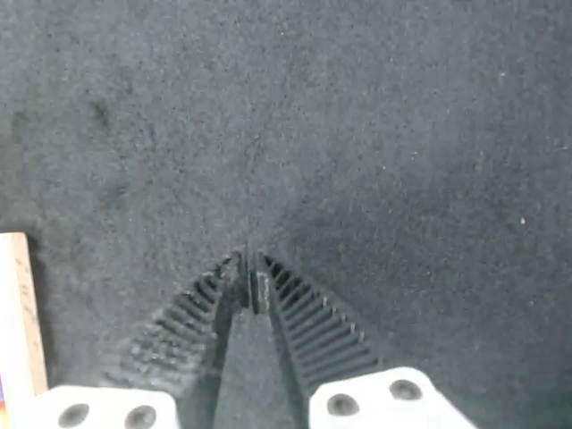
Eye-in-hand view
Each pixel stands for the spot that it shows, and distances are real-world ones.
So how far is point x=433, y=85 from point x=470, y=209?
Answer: 1.7 inches.
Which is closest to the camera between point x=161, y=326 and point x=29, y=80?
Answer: Point x=161, y=326.
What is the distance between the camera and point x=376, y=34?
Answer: 5.3 inches.
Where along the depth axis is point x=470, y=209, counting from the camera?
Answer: 5.3 inches.
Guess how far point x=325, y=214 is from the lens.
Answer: 5.4 inches.
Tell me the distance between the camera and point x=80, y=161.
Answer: 5.6 inches.
